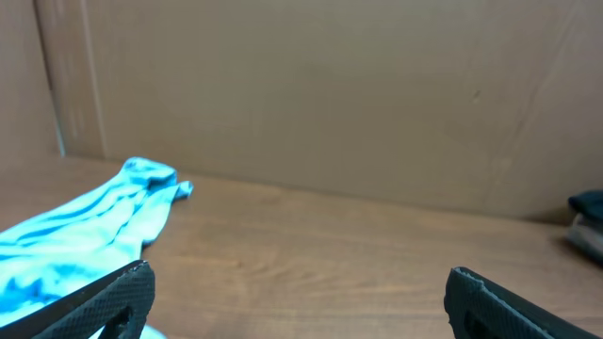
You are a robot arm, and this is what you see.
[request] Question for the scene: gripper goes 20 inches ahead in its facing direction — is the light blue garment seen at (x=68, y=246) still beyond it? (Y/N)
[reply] N
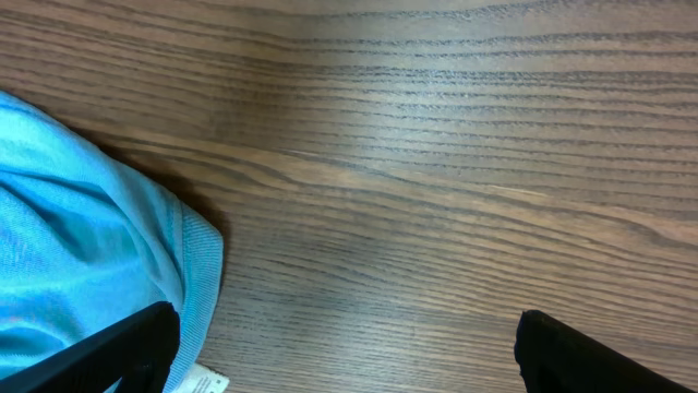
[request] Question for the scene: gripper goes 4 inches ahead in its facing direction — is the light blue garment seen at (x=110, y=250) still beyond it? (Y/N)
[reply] N
